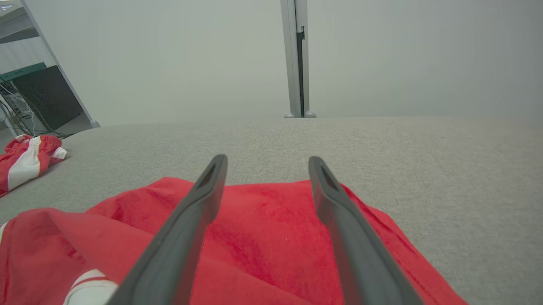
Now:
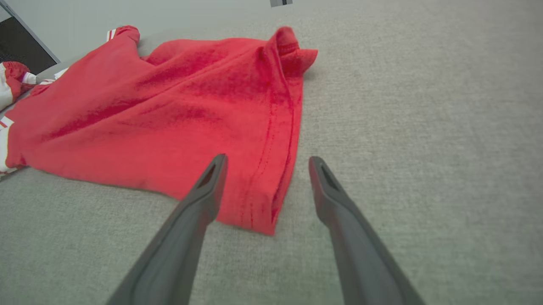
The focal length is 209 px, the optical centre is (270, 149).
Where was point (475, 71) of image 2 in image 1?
[489, 266]
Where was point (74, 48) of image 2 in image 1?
[107, 107]
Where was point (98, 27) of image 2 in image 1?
[134, 95]
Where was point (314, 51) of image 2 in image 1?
hidden
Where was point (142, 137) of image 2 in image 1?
hidden
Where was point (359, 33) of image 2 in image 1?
[376, 187]
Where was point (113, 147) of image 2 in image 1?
hidden
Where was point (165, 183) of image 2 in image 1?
out of view
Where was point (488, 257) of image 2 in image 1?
out of view
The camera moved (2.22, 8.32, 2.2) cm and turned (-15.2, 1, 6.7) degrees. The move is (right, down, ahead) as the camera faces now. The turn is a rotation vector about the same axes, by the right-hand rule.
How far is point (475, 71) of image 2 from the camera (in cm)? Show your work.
Same point in image 1: (489, 266)
Lens distortion: too large to triangulate
Depth by eye ≈ 14.1 cm
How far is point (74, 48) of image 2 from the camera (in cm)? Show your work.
Same point in image 1: (107, 107)
Lens distortion: too large to triangulate
Depth by eye ≈ 80.9 cm
